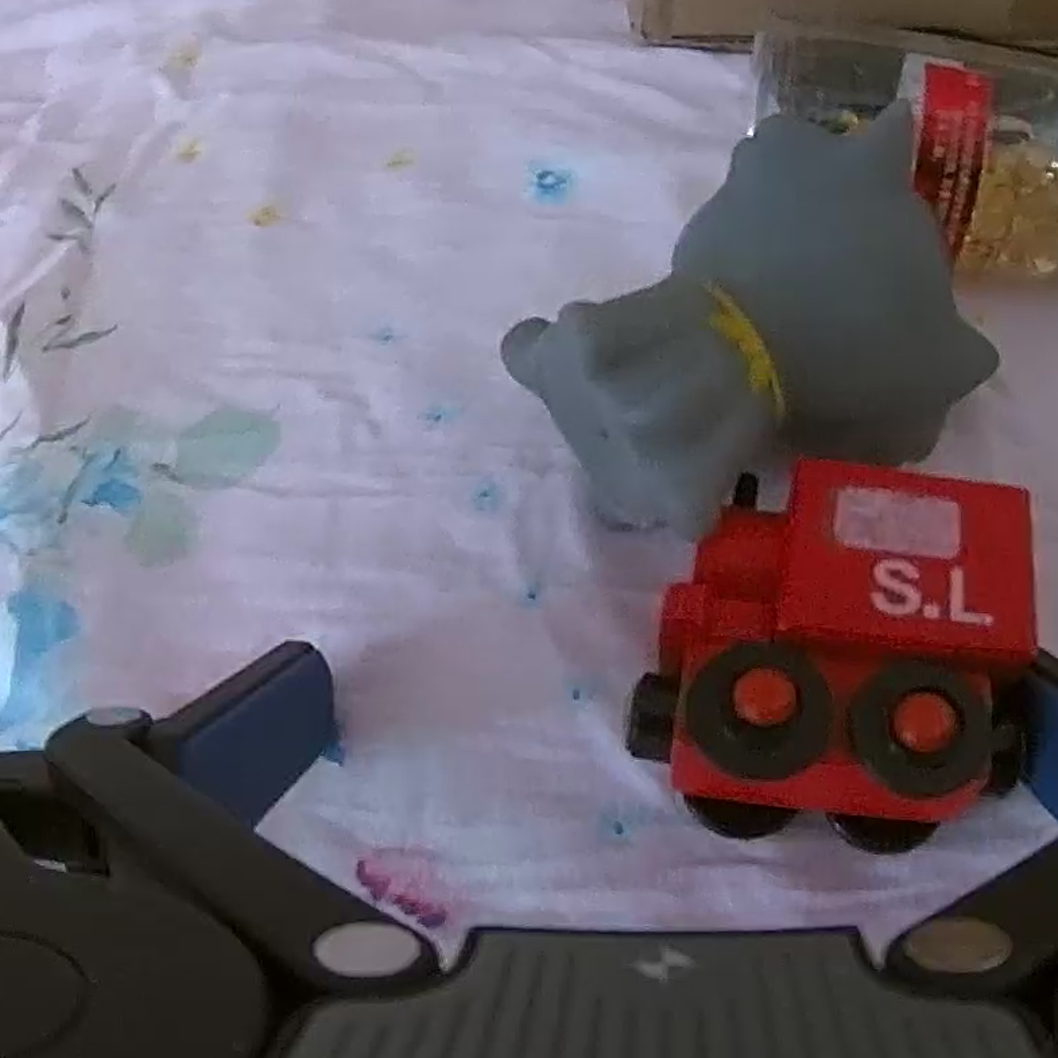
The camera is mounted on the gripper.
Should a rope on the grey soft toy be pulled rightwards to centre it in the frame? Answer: No
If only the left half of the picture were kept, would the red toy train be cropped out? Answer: Yes
